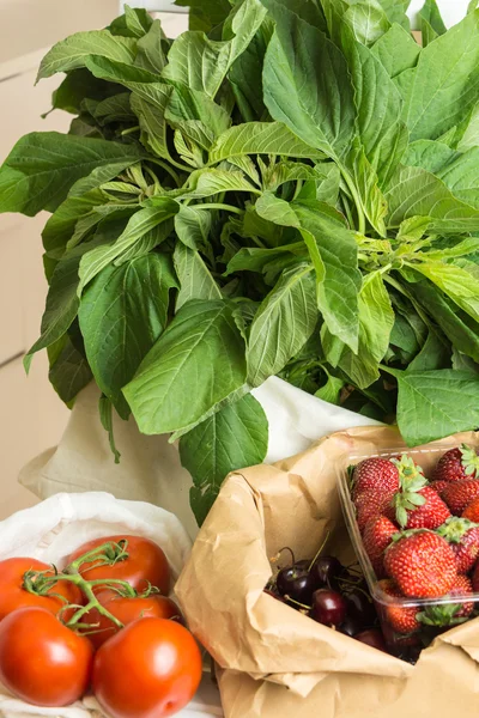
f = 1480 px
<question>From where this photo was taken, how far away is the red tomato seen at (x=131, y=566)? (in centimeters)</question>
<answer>101.4cm</answer>
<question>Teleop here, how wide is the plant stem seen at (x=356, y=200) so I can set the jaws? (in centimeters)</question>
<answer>0.4cm</answer>
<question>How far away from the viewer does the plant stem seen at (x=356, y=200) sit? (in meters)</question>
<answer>1.063m</answer>
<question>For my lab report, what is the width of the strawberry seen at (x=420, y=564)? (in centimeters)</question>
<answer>4.2cm</answer>
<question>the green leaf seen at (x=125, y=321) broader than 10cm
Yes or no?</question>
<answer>no</answer>
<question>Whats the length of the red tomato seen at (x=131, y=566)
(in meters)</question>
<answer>0.068m</answer>
